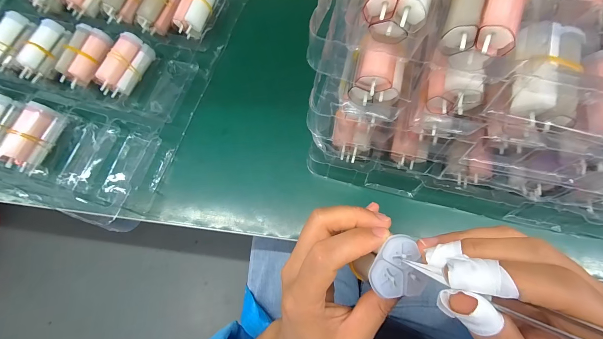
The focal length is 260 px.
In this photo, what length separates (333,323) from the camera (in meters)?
0.170

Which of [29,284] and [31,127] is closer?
[31,127]

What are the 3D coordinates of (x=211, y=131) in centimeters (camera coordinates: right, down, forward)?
(-9.7, -4.2, 28.5)

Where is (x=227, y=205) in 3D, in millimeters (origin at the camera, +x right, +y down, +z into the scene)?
(-72, 35, 260)

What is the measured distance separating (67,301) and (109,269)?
4.93 inches

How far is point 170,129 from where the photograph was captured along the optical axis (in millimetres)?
284

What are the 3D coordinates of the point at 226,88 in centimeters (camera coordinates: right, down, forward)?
(-8.5, -9.1, 29.8)

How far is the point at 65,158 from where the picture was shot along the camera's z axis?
27.9 centimetres

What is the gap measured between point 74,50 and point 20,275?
2.912 ft

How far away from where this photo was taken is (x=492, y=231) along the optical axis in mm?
146

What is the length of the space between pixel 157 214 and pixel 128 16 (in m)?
0.246

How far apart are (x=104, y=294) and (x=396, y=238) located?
952mm

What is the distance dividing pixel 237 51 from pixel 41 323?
3.114ft

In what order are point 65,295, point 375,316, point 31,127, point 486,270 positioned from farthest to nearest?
point 65,295 → point 31,127 → point 375,316 → point 486,270

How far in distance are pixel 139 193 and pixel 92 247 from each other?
757mm

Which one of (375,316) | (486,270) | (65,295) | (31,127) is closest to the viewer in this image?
(486,270)

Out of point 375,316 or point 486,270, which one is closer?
point 486,270

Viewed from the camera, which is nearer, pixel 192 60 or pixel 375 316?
pixel 375 316

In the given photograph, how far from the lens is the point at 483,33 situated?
0.460ft

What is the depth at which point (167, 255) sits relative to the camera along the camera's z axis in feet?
2.781

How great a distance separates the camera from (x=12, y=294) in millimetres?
754

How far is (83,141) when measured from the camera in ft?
0.936
